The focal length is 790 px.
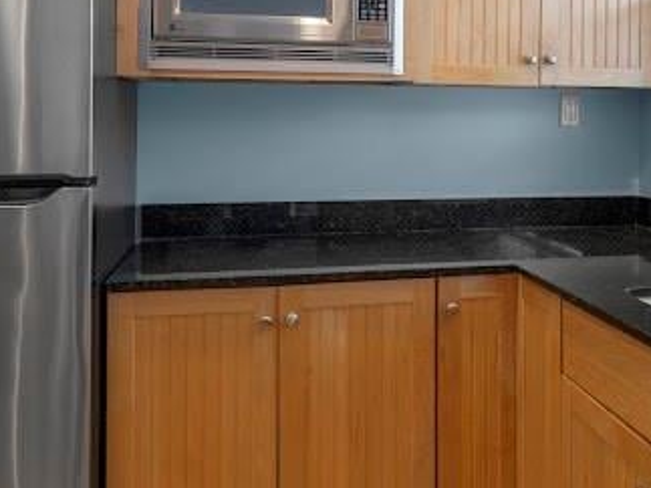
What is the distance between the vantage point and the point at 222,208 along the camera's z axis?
2.35 m

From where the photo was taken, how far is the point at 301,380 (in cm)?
184

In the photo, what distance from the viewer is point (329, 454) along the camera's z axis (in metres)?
1.88

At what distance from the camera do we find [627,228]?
244 centimetres

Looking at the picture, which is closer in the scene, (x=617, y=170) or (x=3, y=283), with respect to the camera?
(x=3, y=283)

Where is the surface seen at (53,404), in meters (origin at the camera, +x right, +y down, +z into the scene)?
(-0.52, 0.31, 1.64)

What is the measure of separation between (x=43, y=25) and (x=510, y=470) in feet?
4.70

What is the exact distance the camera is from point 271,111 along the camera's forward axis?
235cm

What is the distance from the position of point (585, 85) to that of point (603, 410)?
1.08 meters

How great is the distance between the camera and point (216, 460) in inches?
72.7

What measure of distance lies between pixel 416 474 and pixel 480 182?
0.96 m

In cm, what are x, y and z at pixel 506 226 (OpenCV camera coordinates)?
(57, -5, 245)

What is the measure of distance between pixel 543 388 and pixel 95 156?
1.08 meters

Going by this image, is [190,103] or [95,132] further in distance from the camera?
[190,103]

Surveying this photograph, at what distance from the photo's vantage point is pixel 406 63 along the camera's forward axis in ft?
6.73

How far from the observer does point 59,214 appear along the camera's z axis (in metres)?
1.61

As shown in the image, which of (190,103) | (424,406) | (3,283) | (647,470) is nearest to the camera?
(647,470)

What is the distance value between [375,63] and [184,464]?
105cm

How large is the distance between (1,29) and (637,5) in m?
1.64

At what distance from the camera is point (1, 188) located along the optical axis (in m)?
1.62

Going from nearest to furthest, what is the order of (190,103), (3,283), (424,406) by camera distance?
(3,283)
(424,406)
(190,103)

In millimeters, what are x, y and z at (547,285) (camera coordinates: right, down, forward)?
(475, 89, 1664)

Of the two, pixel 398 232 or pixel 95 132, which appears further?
pixel 398 232
